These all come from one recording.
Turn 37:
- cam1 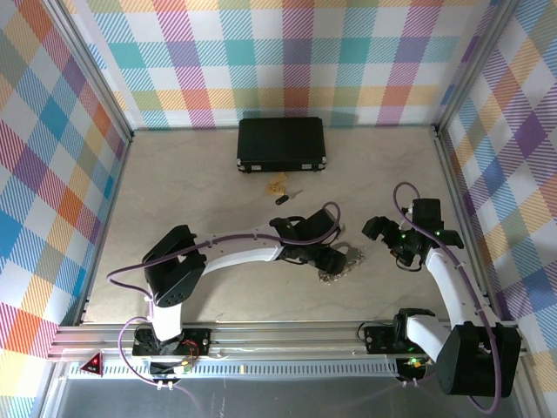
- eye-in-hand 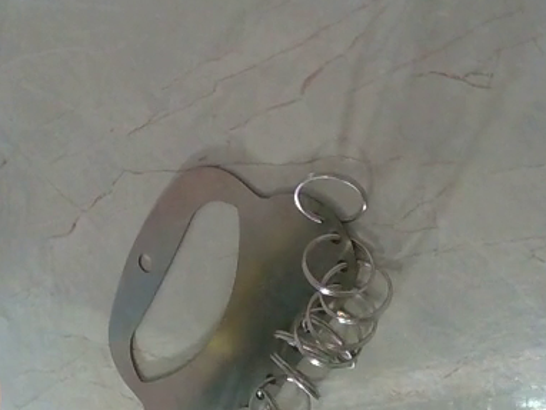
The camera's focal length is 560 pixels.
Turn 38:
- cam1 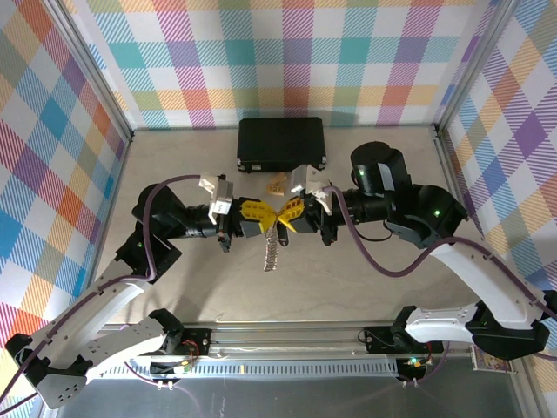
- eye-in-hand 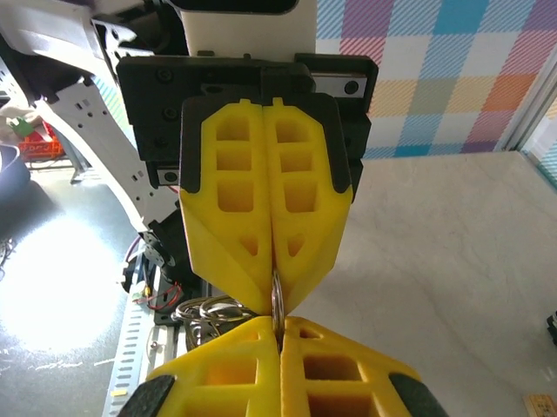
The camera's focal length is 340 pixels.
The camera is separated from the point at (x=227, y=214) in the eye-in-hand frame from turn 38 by 9.4 cm.
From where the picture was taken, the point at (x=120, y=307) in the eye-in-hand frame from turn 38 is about 54.4 cm away.
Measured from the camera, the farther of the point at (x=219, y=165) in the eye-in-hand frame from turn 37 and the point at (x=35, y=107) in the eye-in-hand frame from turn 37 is the point at (x=35, y=107) in the eye-in-hand frame from turn 37.
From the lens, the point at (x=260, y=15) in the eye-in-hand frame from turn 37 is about 18.2 cm away.
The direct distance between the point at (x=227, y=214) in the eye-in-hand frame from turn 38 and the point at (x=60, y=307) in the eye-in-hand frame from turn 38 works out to 58.1 cm.
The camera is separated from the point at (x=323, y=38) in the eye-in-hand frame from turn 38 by 62.2 cm.
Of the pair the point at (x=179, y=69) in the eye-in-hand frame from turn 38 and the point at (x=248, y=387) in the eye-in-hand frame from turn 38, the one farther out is the point at (x=179, y=69) in the eye-in-hand frame from turn 38.
